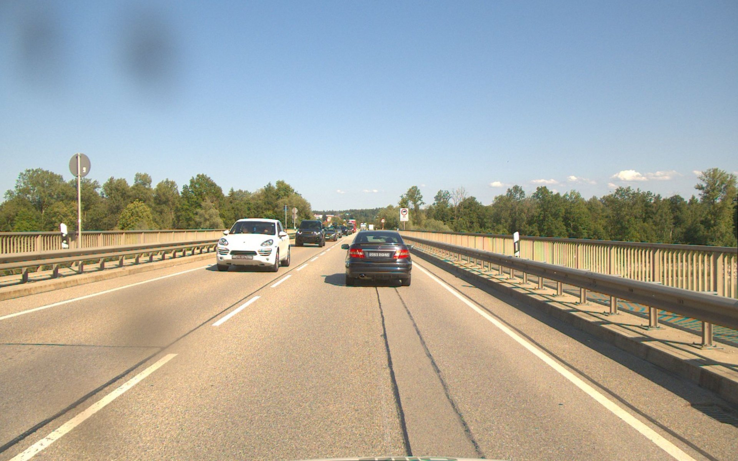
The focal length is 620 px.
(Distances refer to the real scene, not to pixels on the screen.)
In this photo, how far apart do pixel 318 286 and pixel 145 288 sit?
3.98m

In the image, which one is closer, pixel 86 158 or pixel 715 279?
pixel 715 279

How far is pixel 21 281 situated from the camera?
544 inches

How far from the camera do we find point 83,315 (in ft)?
32.6

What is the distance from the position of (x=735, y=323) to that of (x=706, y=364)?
1.56 feet

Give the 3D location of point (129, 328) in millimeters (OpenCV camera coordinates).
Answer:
(-3509, 1391, 8869)

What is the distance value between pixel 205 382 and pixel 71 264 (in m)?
13.9

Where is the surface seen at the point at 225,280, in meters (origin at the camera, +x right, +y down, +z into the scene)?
(-3.94, 1.35, 16.35)

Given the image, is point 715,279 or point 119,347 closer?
point 119,347

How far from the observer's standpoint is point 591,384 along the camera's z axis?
6027 mm

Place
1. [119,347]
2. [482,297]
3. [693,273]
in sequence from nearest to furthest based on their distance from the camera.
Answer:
1. [119,347]
2. [693,273]
3. [482,297]

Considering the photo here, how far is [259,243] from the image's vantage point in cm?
1992

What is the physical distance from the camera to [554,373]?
6.44 metres

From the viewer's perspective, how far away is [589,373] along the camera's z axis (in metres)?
6.53

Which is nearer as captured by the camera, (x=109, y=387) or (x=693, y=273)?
(x=109, y=387)

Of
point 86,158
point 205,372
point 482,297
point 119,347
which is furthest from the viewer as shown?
point 86,158

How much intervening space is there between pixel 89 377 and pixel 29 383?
1.72ft

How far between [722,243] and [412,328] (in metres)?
4.53

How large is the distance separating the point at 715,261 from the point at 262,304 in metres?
7.57

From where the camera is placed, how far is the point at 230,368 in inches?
255

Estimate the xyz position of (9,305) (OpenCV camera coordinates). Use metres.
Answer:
(-6.41, 1.32, 10.89)

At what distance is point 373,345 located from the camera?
7825 mm

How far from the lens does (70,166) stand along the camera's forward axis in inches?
630
